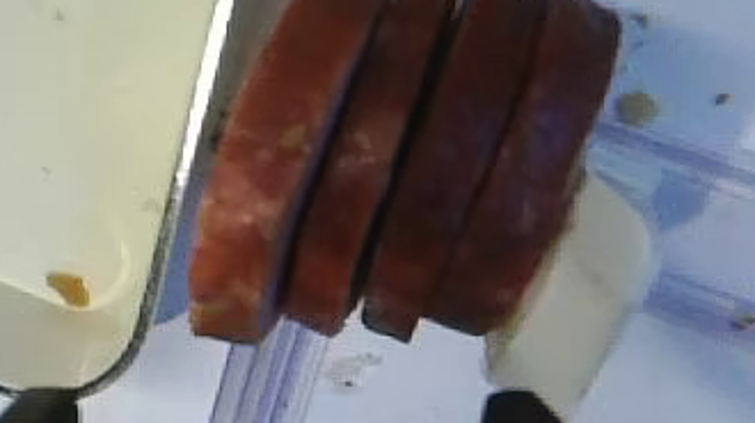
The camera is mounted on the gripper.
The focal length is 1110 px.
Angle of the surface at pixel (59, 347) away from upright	17 degrees
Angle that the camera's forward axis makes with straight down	24 degrees
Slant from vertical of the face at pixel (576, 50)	34 degrees
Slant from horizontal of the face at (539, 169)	25 degrees
